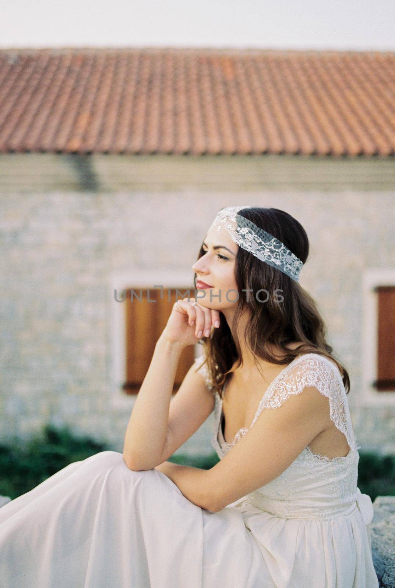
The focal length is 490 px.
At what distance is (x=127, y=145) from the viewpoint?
5.41 meters

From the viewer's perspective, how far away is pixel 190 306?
211cm

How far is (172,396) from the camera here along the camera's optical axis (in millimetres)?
5672

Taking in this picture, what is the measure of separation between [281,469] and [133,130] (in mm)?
4818

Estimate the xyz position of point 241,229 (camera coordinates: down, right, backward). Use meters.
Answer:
(-0.27, 0.18, -2.04)

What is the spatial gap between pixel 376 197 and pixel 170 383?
15.6 feet

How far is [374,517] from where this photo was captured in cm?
251

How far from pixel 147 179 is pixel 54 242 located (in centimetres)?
133

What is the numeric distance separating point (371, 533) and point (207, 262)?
1.54 m

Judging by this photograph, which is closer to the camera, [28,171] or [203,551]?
[203,551]

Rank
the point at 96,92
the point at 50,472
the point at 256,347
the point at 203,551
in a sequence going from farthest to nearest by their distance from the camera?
the point at 96,92 → the point at 50,472 → the point at 256,347 → the point at 203,551

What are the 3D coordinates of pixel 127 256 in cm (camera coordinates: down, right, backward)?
(-45, -84, -580)

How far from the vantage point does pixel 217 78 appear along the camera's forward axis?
6871 millimetres

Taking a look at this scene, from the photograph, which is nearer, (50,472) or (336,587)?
(336,587)

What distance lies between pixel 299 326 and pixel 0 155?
4772mm

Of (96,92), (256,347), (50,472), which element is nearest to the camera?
(256,347)

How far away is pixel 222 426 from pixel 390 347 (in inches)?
172

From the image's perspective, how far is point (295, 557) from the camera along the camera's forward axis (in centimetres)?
170

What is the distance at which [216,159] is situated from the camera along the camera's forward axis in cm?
560

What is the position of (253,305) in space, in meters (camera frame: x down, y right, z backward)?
(0.05, 0.23, -2.02)

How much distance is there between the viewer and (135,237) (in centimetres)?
580

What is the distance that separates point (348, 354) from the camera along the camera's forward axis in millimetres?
5949

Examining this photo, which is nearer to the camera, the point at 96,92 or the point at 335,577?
the point at 335,577
